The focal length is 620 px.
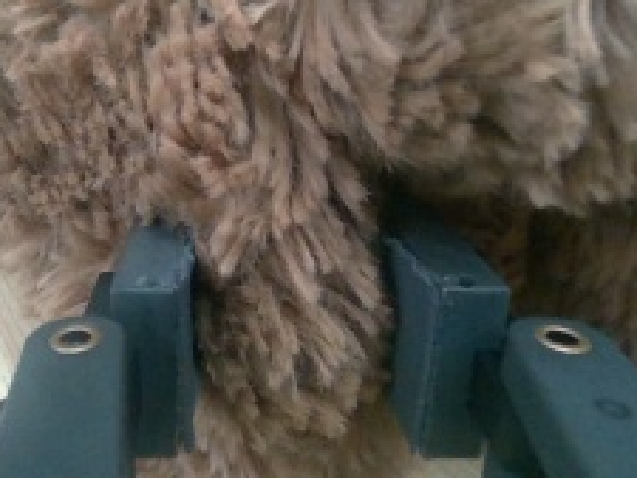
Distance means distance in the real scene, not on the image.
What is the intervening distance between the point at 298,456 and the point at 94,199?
0.049 meters

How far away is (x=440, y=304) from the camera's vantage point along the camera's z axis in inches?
3.01

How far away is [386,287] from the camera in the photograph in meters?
0.088

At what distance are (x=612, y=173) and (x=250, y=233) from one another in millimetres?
47

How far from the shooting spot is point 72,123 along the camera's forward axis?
8.8 centimetres

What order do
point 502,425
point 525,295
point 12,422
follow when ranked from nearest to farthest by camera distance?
point 12,422 → point 502,425 → point 525,295

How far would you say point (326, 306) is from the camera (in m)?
0.085

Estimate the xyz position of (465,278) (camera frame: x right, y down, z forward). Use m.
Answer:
(0.017, 0.005, 0.079)

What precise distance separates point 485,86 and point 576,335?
3.2cm

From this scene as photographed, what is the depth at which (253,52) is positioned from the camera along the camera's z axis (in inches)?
3.09

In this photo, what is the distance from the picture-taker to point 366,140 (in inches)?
3.28

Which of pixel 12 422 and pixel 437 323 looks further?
pixel 437 323

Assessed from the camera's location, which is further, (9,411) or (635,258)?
(635,258)

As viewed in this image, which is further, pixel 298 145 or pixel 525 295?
pixel 525 295

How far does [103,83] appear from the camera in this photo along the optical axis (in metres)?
0.084

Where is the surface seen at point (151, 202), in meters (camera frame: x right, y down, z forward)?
(-0.024, -0.005, 0.086)

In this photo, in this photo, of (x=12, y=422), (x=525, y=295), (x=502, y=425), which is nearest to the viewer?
(x=12, y=422)

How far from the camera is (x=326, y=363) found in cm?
8.5

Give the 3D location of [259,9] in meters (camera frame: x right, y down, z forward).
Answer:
(-0.008, -0.029, 0.076)

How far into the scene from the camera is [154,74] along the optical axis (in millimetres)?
81

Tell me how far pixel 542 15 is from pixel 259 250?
45mm
